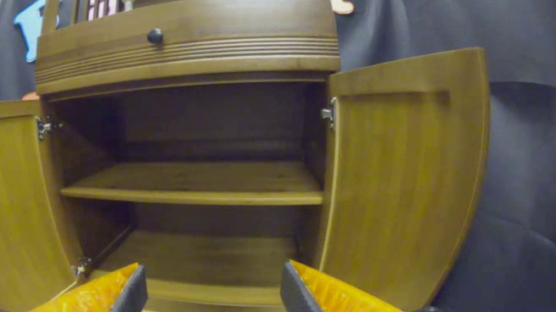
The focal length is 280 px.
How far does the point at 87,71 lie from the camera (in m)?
0.116

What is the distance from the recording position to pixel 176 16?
0.383 feet

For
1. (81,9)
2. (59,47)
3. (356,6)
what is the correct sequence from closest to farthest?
1. (59,47)
2. (81,9)
3. (356,6)

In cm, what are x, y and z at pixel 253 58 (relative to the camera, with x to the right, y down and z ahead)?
(-1.0, -5.3, 12.4)

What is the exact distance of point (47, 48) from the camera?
10.8cm

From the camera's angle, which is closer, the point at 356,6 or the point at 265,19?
the point at 265,19

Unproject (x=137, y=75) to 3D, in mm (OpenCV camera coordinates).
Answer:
(-69, -48, 120)

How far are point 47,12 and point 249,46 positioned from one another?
0.164 metres

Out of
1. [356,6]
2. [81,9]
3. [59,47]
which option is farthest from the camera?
[356,6]

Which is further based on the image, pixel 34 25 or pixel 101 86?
pixel 34 25

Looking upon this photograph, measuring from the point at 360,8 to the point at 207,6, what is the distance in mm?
324

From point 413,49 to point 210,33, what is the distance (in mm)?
376

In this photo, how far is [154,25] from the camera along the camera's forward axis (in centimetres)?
11.6

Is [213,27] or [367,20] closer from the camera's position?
[213,27]

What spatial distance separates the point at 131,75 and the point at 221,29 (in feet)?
0.179

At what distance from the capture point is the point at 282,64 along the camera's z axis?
0.125m

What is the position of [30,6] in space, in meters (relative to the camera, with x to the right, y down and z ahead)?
(-0.339, -0.268, 0.211)

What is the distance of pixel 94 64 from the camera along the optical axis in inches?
4.54

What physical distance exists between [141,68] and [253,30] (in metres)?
0.061

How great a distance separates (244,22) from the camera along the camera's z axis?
121mm

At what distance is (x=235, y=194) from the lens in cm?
15.1

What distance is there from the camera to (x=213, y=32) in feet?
0.396
